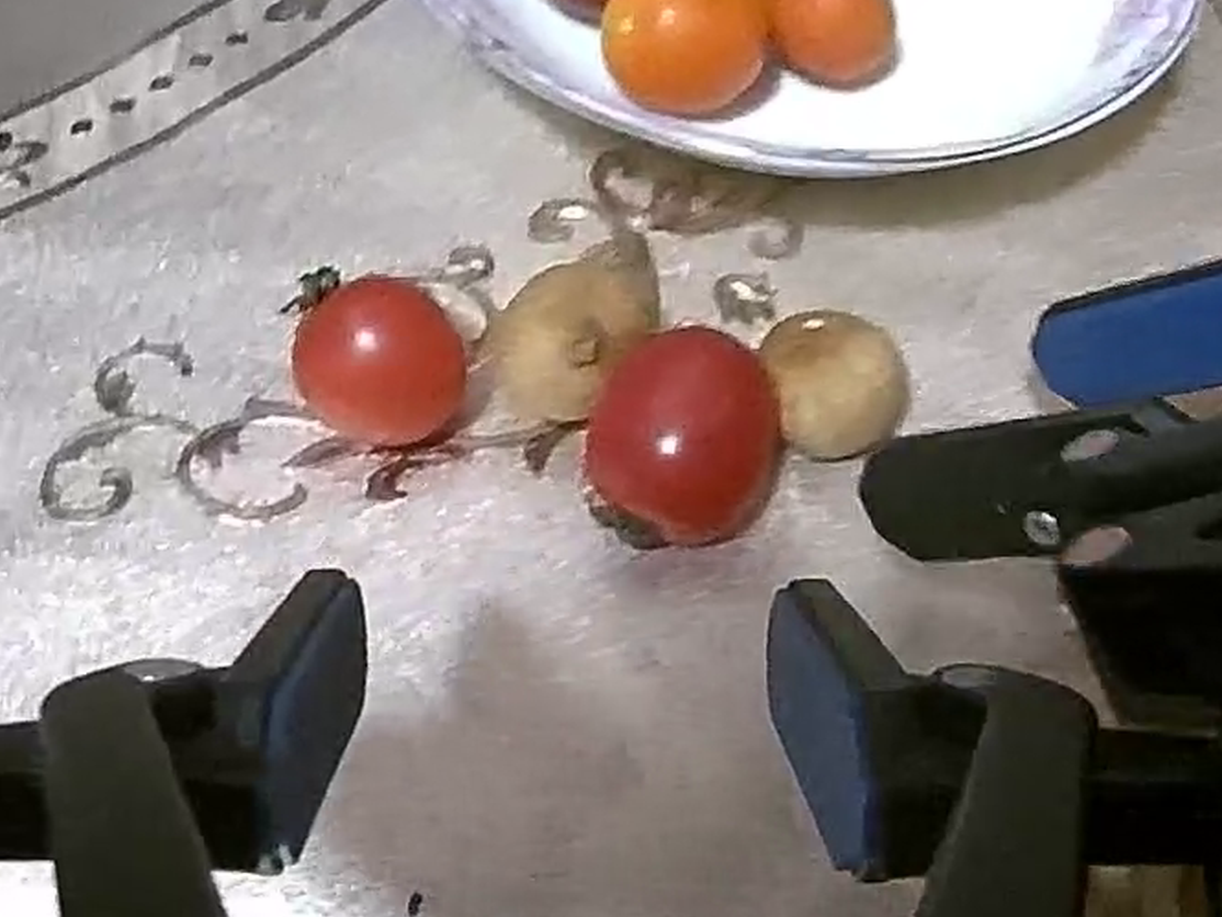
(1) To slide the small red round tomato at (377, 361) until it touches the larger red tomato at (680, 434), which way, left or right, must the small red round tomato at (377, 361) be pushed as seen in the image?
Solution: right
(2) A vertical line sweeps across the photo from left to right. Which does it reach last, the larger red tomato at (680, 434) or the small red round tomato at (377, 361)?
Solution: the larger red tomato
